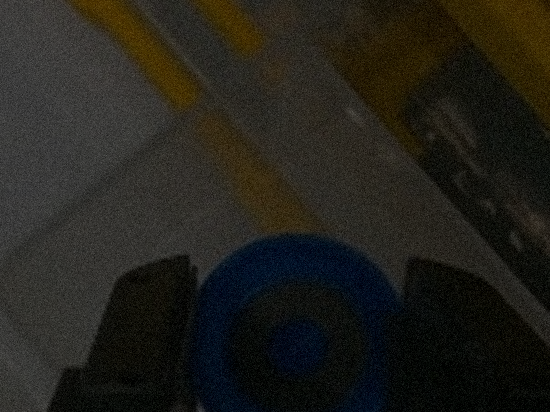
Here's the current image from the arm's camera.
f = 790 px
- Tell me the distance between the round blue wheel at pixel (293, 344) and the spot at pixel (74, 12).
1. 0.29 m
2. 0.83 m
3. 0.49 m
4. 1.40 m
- 1. 0.29 m
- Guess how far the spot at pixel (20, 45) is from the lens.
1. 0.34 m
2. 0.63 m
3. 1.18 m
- 1. 0.34 m
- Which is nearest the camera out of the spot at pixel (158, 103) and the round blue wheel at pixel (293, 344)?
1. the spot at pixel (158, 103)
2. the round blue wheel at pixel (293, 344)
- 2. the round blue wheel at pixel (293, 344)
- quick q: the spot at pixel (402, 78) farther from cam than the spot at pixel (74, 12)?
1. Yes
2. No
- 2. No
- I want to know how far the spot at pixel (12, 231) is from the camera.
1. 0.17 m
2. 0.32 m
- 2. 0.32 m
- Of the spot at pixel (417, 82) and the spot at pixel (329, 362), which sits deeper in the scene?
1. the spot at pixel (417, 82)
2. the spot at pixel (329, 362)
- 1. the spot at pixel (417, 82)
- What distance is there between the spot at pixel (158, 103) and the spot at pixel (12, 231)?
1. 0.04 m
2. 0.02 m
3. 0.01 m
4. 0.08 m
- 4. 0.08 m
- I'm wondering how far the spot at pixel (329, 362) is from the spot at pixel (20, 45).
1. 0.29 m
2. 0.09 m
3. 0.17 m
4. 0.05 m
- 1. 0.29 m
